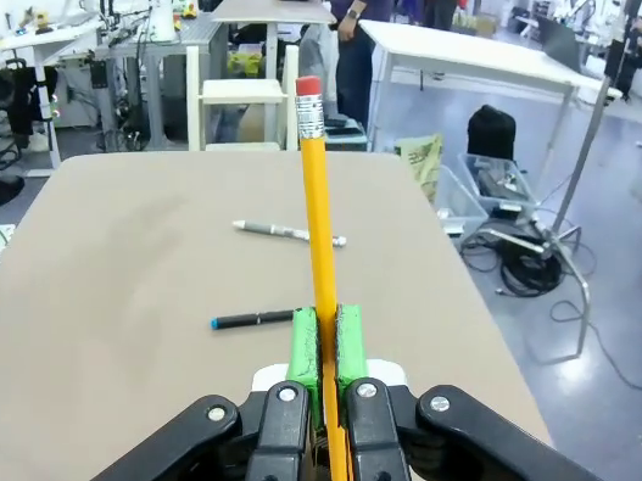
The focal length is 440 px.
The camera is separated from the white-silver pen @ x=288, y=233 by 535 mm.
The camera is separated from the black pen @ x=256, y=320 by 417 mm.
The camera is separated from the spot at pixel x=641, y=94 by 4788 mm.
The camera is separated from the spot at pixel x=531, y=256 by 1957 mm.
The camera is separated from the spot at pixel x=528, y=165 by 2982 mm.
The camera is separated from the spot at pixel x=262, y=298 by 452 mm.
